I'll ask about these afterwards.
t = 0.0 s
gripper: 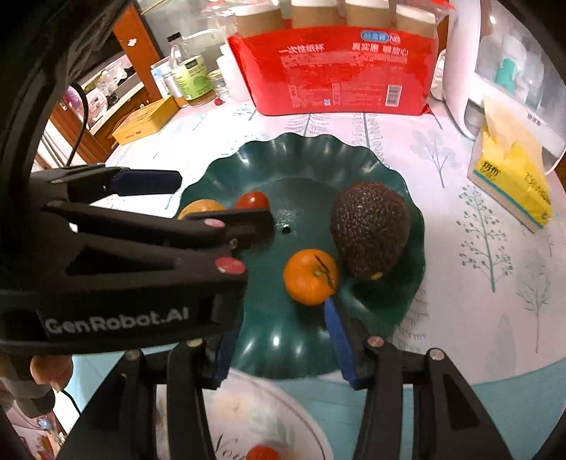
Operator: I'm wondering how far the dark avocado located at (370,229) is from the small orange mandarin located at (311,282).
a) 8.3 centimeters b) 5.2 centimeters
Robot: b
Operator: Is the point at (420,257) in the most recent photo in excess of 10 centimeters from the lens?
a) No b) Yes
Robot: b
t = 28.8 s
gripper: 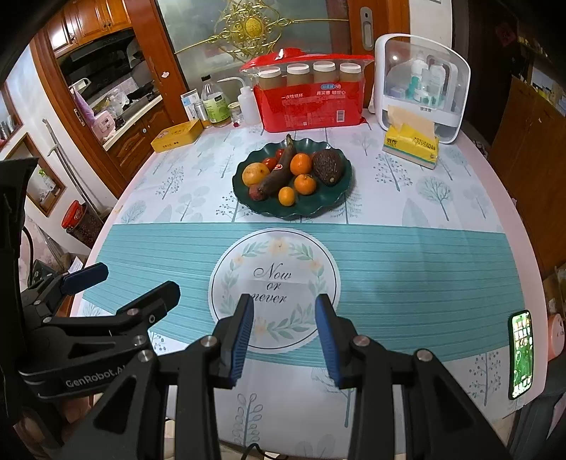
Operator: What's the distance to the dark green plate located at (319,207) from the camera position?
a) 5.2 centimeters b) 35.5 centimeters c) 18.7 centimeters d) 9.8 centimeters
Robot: b
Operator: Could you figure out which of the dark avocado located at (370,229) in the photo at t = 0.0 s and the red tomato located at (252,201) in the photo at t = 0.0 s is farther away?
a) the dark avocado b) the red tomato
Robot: b
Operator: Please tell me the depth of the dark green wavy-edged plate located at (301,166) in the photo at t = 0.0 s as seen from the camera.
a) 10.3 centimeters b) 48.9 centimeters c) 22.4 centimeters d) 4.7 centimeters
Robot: c
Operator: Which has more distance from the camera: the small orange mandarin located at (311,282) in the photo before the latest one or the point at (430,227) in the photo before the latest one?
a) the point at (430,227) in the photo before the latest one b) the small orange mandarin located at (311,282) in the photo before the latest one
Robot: a
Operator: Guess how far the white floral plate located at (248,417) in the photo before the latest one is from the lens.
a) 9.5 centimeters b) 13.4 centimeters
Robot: b
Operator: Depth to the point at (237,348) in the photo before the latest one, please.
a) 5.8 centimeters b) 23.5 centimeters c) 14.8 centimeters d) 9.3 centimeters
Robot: c
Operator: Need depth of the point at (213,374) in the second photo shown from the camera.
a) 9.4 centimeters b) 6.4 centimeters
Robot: b
